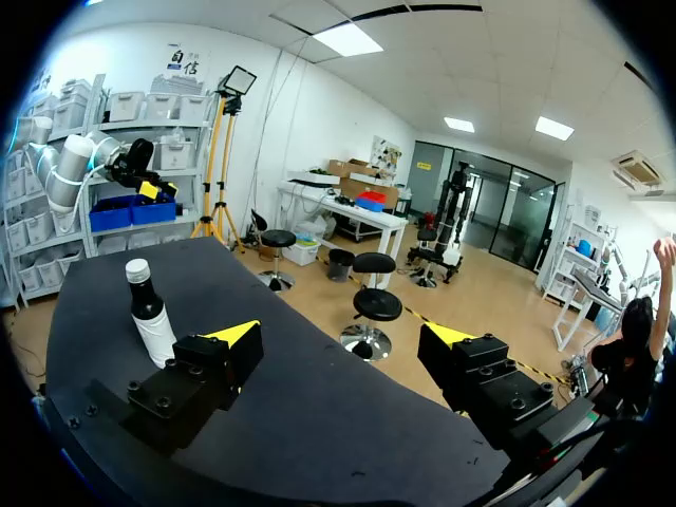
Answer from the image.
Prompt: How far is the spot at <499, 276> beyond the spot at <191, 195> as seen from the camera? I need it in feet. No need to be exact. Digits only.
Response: 5

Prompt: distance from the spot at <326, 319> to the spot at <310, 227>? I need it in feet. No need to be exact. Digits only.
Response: 5

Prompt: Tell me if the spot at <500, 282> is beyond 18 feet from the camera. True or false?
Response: False.

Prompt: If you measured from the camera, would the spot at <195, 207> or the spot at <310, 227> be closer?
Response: spot at <195, 207>

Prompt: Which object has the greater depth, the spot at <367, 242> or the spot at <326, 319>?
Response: spot at <367, 242>

